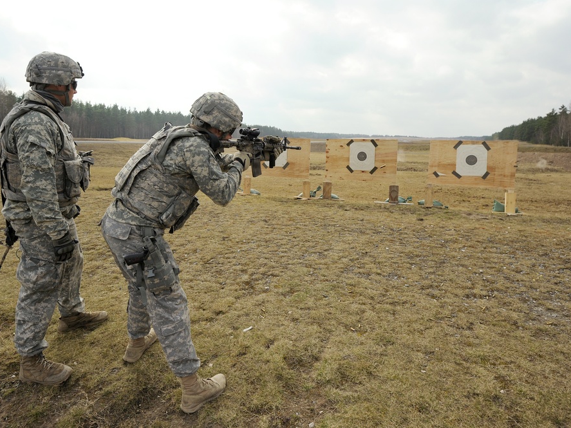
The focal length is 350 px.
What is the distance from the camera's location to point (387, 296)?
13.4ft

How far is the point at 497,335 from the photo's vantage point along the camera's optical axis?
328 centimetres

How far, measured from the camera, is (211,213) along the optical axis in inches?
328

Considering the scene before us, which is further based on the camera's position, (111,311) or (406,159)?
(406,159)

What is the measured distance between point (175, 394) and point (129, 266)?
981mm

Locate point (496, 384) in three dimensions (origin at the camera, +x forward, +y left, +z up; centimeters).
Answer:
(260, -153, -124)

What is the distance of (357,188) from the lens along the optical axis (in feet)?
46.7

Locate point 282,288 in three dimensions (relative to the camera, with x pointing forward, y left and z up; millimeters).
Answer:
(4252, 35, -902)

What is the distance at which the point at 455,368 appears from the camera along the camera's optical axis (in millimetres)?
2775

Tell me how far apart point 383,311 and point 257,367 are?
1580 millimetres

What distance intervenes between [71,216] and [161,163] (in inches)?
48.3

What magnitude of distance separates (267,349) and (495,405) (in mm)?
1673

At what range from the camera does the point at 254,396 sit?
2.45 m

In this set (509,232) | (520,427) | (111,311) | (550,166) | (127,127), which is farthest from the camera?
(127,127)

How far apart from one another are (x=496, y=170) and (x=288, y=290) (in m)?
8.18

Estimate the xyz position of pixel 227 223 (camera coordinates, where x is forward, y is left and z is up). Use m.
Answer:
(7.42, 1.25, -0.19)

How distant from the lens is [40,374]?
2.49m

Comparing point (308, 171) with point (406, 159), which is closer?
point (308, 171)

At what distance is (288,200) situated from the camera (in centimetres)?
1041

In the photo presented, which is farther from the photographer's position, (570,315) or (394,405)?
(570,315)

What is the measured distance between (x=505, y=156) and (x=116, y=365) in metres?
10.2

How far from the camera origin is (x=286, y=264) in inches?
200

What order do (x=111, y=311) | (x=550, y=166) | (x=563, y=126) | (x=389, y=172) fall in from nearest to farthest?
(x=111, y=311) < (x=389, y=172) < (x=550, y=166) < (x=563, y=126)
